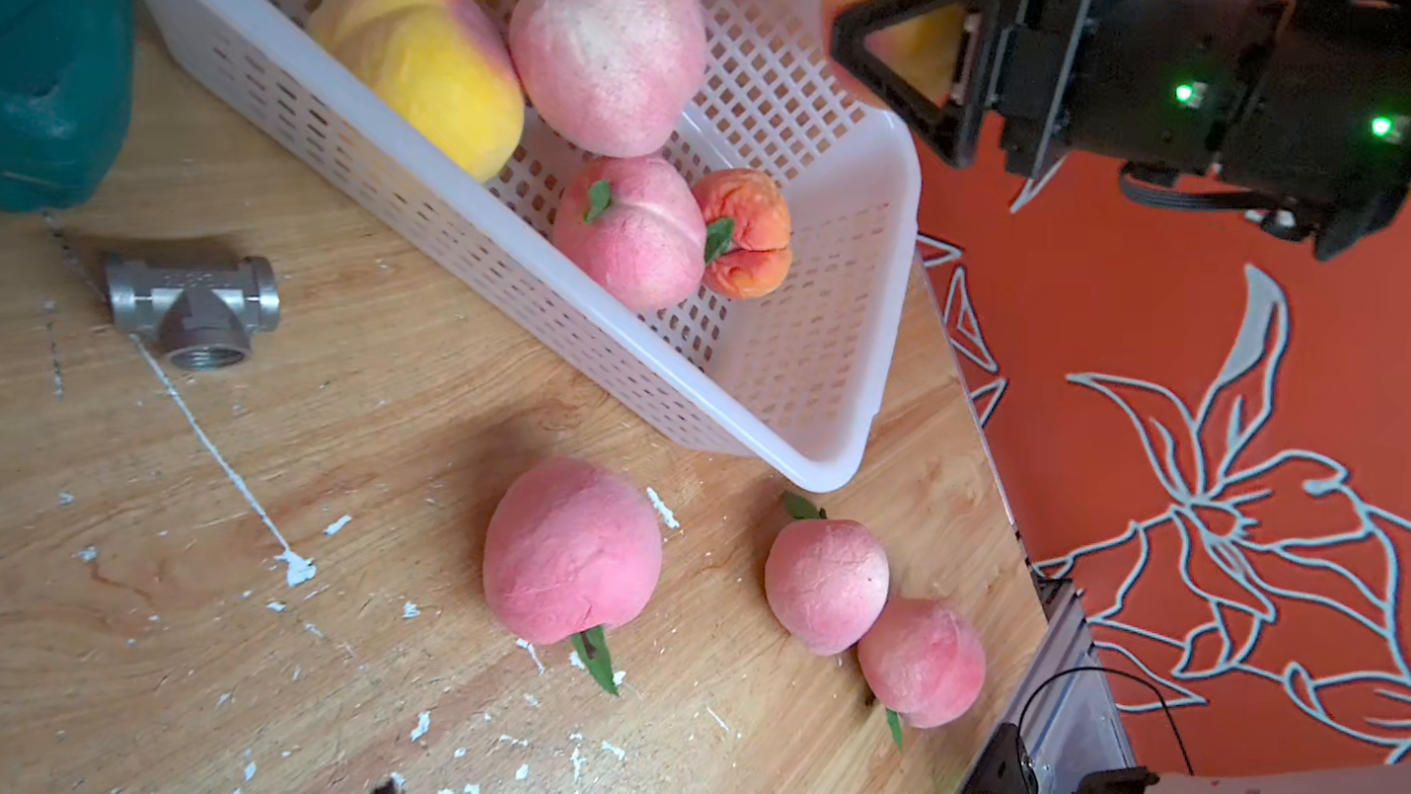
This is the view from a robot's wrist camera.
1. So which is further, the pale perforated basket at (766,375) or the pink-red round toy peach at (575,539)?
pale perforated basket
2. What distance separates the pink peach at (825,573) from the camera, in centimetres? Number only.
37.4
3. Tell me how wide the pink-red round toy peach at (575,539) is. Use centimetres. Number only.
7.3
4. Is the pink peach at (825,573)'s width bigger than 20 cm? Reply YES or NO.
NO
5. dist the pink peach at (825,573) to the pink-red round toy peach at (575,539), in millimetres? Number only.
160
